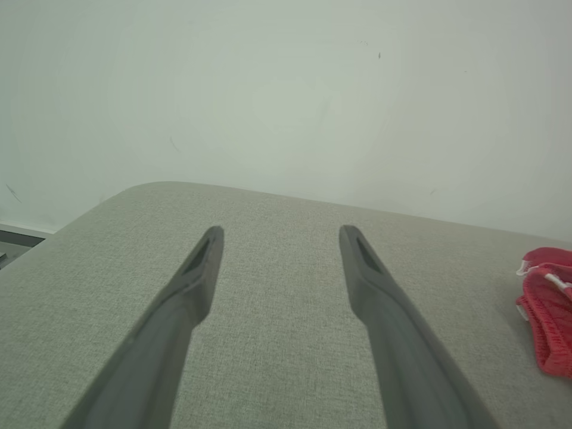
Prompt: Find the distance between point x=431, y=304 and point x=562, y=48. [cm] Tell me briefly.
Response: Taking depth into account, point x=431, y=304 and point x=562, y=48 are 58.3 centimetres apart.

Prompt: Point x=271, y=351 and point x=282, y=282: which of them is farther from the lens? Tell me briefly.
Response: Between point x=271, y=351 and point x=282, y=282, the object deeper in the scene is point x=282, y=282.

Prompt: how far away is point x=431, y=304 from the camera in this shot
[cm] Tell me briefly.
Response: Measured from the camera, point x=431, y=304 is 28.5 centimetres away.

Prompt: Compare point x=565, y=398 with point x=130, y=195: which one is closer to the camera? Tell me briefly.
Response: Between point x=565, y=398 and point x=130, y=195, the lens is nearest to point x=565, y=398.

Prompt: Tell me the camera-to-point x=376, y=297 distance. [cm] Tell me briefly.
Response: Looking through the camera, point x=376, y=297 is about 8.1 centimetres away.

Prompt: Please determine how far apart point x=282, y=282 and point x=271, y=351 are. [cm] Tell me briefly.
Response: From point x=282, y=282 to point x=271, y=351 it is 7.8 centimetres.

